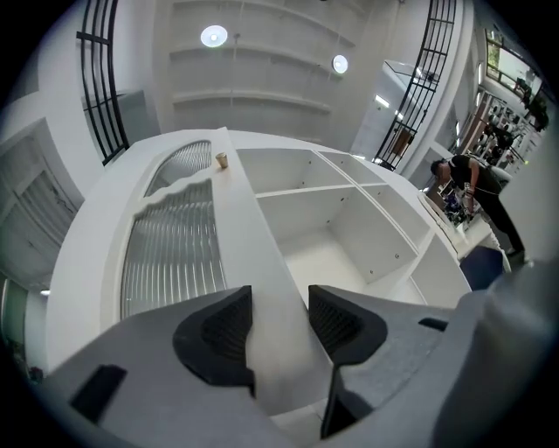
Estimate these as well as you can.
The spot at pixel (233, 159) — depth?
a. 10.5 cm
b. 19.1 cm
b.
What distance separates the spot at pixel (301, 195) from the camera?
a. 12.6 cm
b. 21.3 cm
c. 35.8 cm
c.
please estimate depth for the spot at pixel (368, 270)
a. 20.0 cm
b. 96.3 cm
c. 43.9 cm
c.
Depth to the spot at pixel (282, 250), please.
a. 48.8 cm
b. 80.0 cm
a.
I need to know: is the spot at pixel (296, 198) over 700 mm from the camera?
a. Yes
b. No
b.
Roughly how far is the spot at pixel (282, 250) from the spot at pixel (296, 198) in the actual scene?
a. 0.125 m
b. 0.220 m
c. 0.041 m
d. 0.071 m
b.
